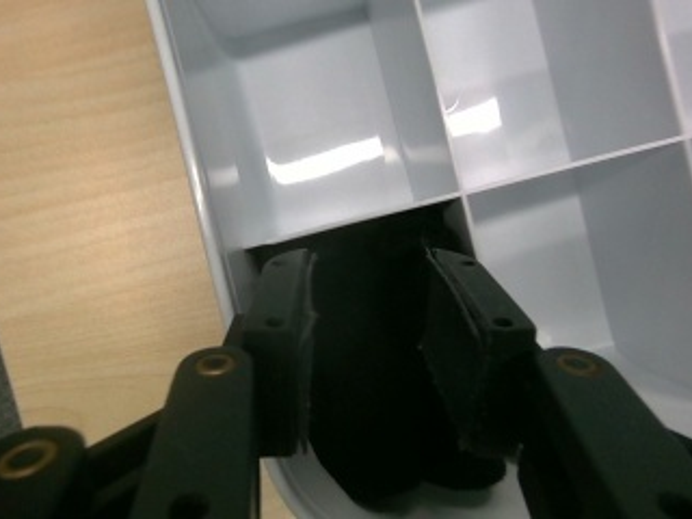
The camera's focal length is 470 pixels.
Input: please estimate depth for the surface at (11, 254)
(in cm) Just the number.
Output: 16.8
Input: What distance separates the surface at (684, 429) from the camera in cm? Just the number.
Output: 13.3
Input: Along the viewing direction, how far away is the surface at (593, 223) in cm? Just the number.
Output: 17.5
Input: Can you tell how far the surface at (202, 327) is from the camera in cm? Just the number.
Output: 17.5
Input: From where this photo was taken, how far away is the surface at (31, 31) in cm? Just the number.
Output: 16.4
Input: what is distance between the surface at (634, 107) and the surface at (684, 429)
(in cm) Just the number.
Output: 9.2
